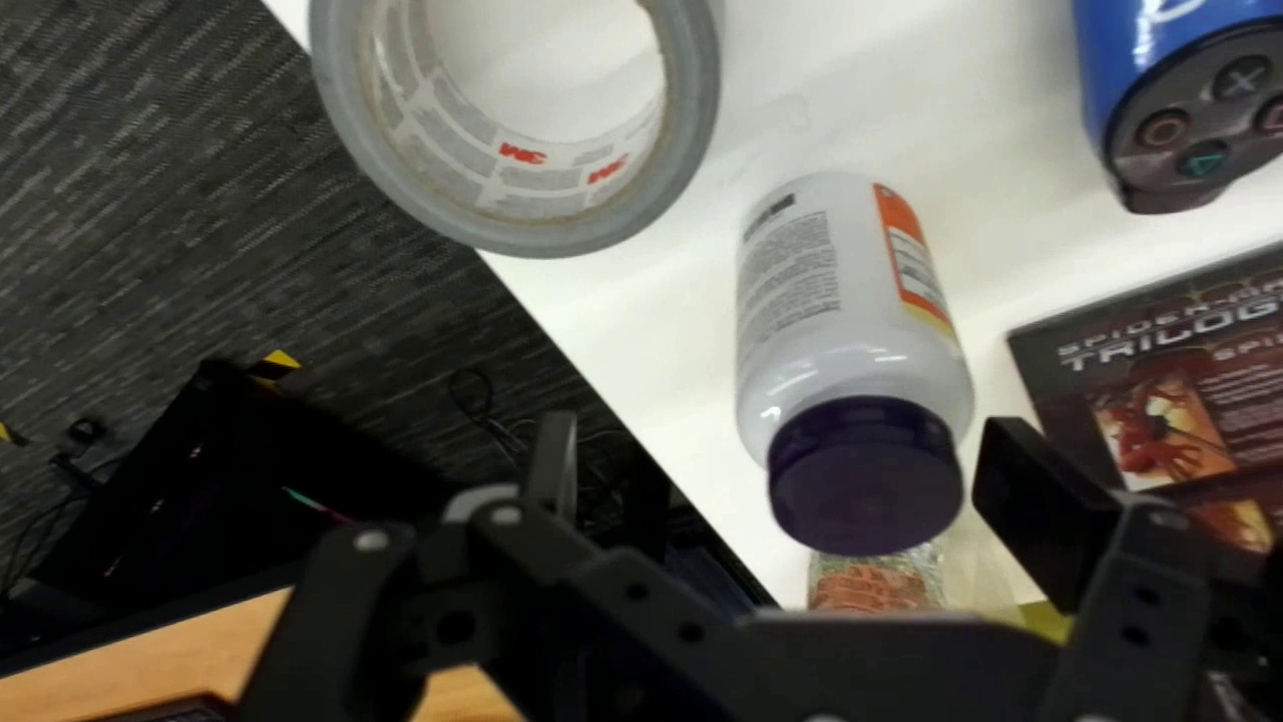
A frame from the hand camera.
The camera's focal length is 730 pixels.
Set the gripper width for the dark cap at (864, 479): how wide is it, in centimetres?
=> The real width of the dark cap at (864, 479) is roughly 4.4 cm.
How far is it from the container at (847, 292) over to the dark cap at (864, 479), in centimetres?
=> The real-world distance between the container at (847, 292) and the dark cap at (864, 479) is approximately 4.7 cm.
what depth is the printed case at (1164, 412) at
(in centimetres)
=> The printed case at (1164, 412) appears at a camera distance of 23.5 cm.
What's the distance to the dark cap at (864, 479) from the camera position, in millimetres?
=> The camera sees the dark cap at (864, 479) at a depth of 174 mm.
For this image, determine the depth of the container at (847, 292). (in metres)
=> The container at (847, 292) is at a depth of 0.187 m.
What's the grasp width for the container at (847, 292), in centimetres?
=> Width-wise, the container at (847, 292) comes in at 5.7 cm.
